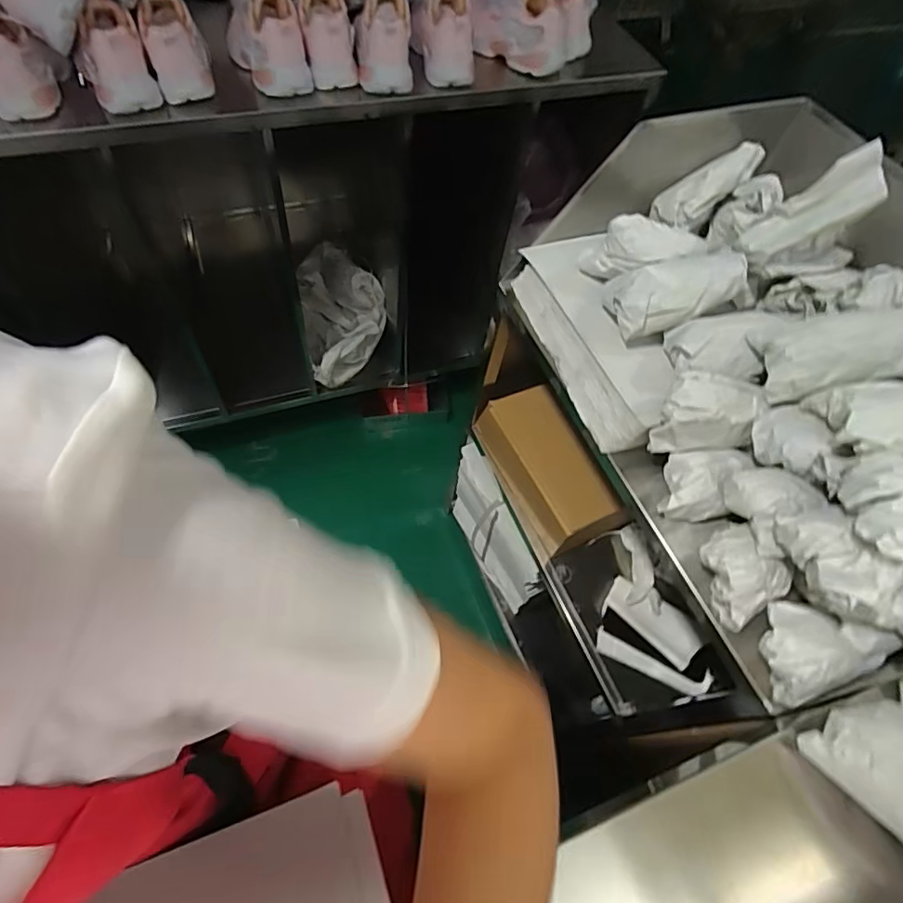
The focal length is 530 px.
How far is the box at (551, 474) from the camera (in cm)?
96.0
